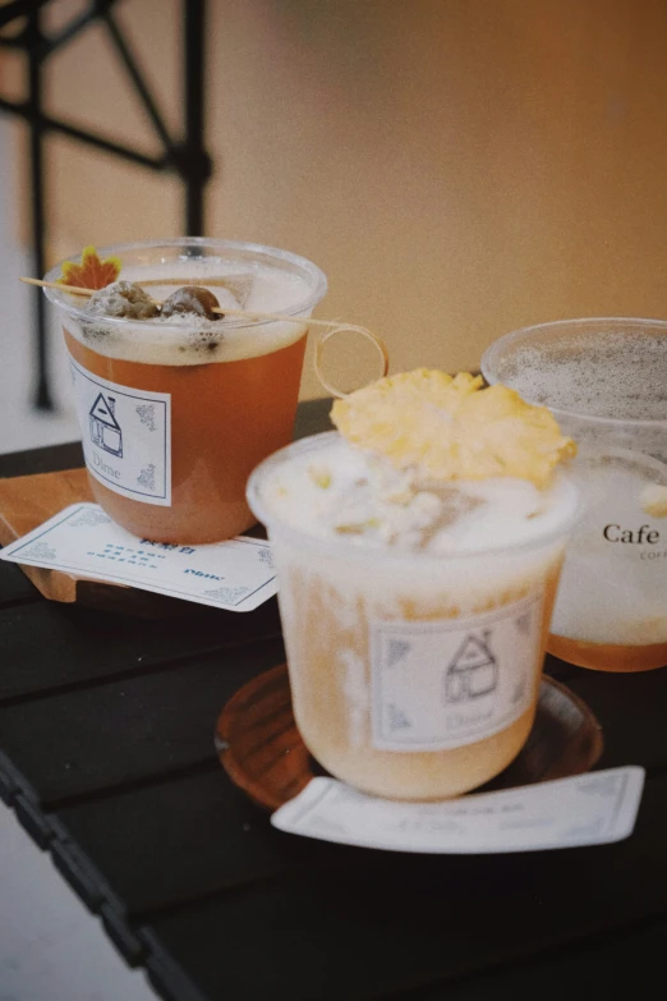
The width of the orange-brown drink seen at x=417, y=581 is 7.9 centimeters.
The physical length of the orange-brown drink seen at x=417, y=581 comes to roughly 12.1 centimeters.
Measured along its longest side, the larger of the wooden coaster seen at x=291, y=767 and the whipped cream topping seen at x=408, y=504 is the wooden coaster.
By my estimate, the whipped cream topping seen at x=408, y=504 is 51.7 centimeters from the camera.
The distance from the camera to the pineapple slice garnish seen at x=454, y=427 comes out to 52.7 centimeters.
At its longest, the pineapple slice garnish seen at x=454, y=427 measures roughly 7.1 centimeters.
